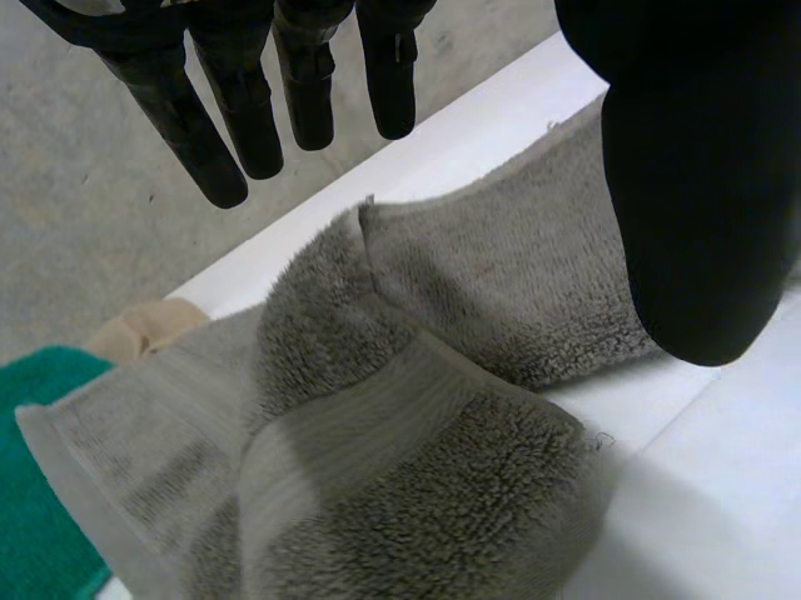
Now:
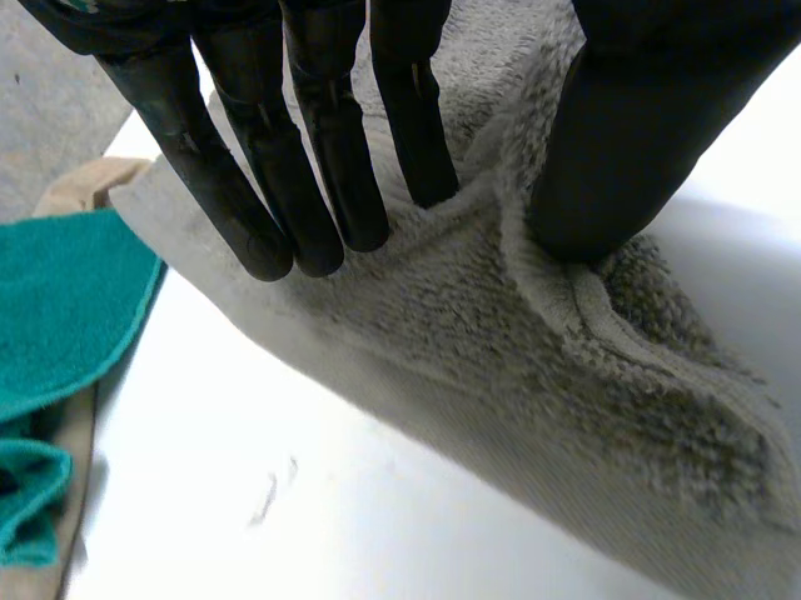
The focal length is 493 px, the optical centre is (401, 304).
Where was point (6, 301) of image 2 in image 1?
[3, 463]
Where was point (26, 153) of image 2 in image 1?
[128, 258]
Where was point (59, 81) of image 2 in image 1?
[184, 210]
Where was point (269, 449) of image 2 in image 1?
out of view
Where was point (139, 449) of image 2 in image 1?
out of view
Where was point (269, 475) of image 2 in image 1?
out of view
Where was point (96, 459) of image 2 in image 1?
out of view
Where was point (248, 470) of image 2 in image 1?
out of view
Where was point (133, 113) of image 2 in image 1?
[235, 251]
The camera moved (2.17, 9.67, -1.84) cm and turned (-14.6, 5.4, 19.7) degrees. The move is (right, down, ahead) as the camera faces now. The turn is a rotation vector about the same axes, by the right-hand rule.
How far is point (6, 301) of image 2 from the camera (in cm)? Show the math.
In image 1: (3, 463)
Lens distortion: small
With the camera's turn undone = (3, 463) rotated by (14.6, -5.4, -19.7) degrees = (16, 471)
Shift in y = 471 - 301 = 170 px
Pixels from centre = 471 - 304 = 167 px
Depth = (focal length * move down - pixels from centre * move ahead) / shift = (493 * 9.67 - 167 * (-1.84)) / 170 = (4767.31 - (-307.28)) / 170 = 5074.59 / 170 = 29.9 cm
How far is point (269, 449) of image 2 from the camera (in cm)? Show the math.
In image 1: out of view, so can't triangulate
Depth by eye ~ 15.9 cm
